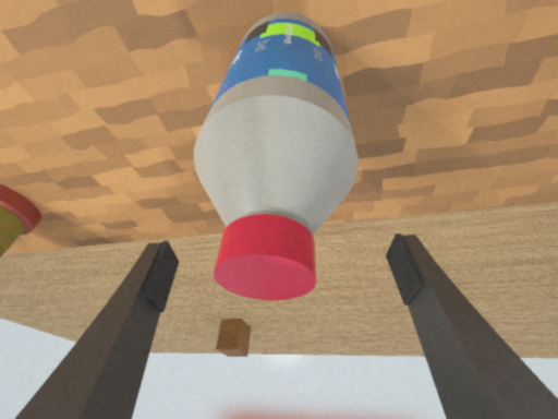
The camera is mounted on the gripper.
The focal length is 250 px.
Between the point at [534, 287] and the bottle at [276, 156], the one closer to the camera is the bottle at [276, 156].
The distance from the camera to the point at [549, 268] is 1671 mm.
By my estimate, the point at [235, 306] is 2537 mm from the camera.
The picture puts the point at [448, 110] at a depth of 187 mm.
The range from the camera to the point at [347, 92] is 181 mm.
